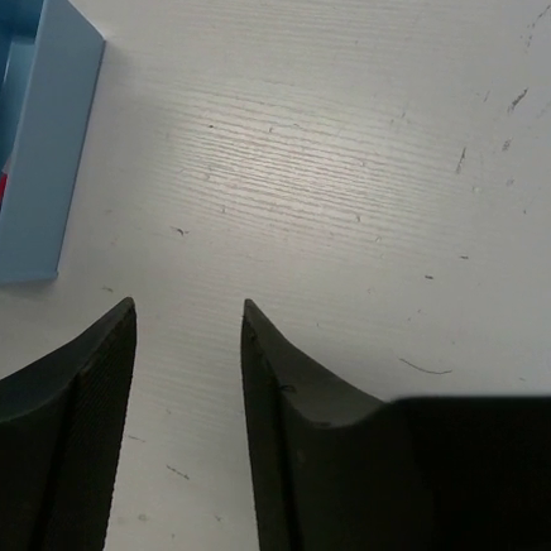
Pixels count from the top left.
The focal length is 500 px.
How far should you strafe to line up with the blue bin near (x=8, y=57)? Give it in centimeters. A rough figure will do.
14 left
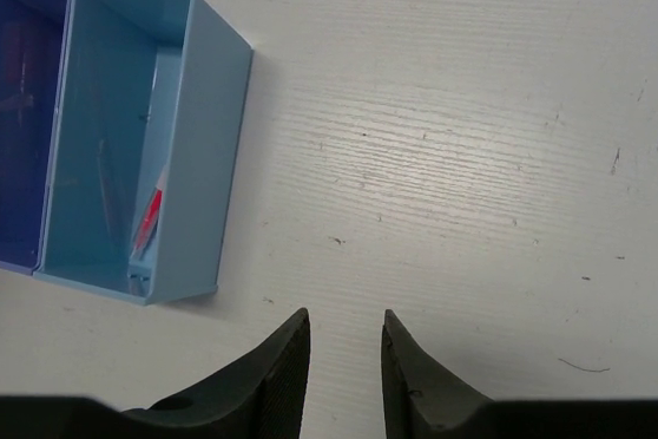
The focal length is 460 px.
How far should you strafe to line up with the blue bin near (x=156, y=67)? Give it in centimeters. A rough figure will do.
14 left
